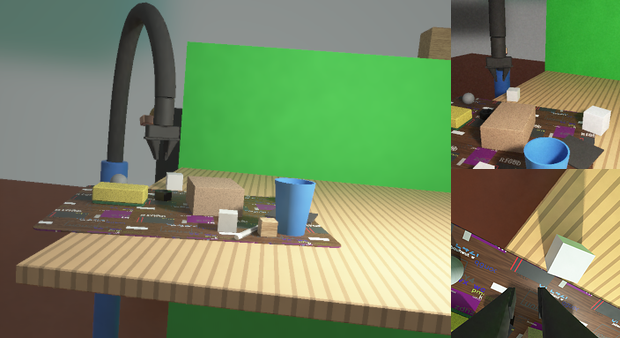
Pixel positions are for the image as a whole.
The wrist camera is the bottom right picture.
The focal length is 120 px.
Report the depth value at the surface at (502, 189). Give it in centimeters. 89.2 cm
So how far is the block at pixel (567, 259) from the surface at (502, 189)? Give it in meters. 0.953 m
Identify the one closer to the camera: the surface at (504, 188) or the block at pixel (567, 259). the block at pixel (567, 259)
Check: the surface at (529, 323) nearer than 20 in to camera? yes
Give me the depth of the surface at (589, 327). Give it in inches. 9.5 in
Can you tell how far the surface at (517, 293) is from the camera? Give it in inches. 8.1 in
